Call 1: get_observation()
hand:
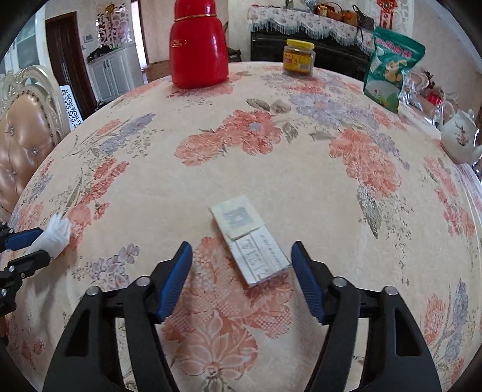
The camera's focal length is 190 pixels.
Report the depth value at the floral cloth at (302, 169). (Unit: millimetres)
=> 188 mm.
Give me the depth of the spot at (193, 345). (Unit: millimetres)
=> 91 mm.
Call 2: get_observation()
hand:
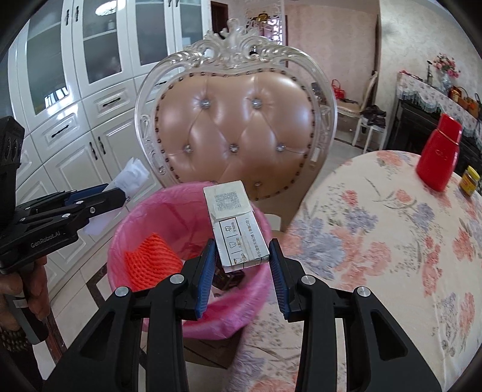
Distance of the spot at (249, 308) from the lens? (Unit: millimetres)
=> 173 mm.
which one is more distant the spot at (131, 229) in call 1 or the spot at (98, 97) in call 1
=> The spot at (98, 97) in call 1.
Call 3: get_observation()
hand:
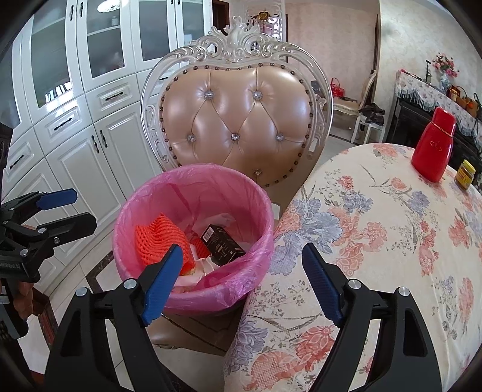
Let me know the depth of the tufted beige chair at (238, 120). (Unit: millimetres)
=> 447 mm.
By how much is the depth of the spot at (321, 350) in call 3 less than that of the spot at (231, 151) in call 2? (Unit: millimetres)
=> 317 mm.
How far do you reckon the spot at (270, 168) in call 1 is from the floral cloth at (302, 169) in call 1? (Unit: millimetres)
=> 34 mm.
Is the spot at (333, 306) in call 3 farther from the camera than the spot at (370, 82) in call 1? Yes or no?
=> No.
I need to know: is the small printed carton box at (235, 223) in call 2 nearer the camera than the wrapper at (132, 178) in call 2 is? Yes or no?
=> Yes.
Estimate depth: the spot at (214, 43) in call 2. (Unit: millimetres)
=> 350 mm.
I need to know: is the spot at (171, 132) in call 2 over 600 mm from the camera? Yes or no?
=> No.
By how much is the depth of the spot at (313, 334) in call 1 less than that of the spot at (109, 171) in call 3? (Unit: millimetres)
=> 937 mm.
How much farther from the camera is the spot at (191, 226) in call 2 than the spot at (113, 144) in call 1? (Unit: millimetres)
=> 146 mm.
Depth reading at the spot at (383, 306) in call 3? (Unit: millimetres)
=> 51 mm.
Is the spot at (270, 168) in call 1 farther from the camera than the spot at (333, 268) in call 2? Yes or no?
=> No.
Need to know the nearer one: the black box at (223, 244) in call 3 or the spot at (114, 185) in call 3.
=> The black box at (223, 244) in call 3.
